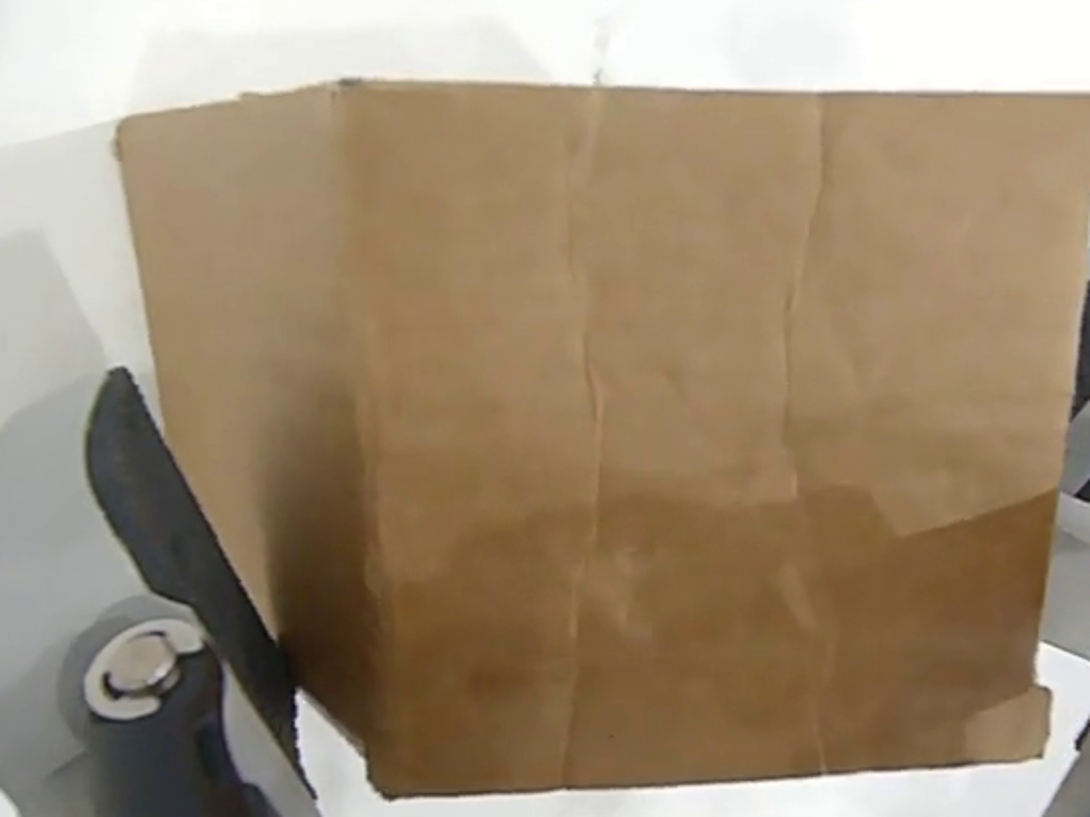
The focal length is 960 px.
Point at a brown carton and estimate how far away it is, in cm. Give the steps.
Pixel: (634, 453)
Edges: (614, 86), (614, 788)
Size in the image = 788 − 86 = 702 px
Real size ≈ 8.0 cm
Distance from the camera = focal length × real size ÷ size in the image = 960 × 8.0 ÷ 702 = 10.9 cm
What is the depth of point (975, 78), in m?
0.336
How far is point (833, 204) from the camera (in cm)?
9.8
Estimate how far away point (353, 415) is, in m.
0.094
